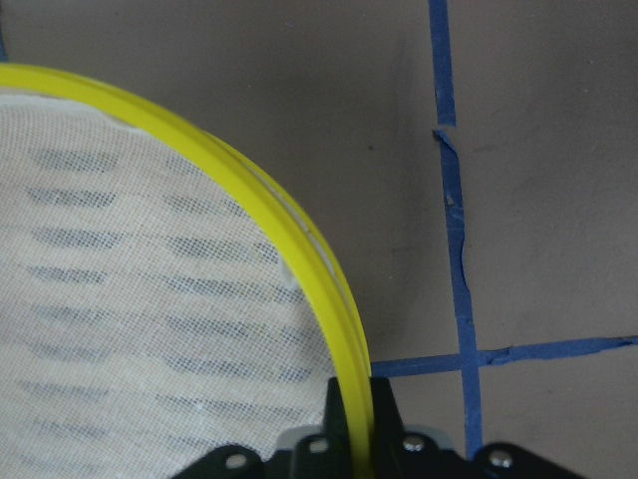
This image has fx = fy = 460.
Q: Could you figure out which of the surface at 581,376 and the surface at 256,456 is farther away?
A: surface at 581,376
Q: Distance between the surface at 332,229 and the surface at 442,285 please
Use centimetres. Digits only.
A: 7.1
Q: Looking at this photo, what's the depth of the surface at 347,378? Use centimetres. Digits only.
A: 12.5
Q: Where along the depth axis is the surface at 548,17, counting from the camera? Use centimetres. Digits only.
A: 25.1
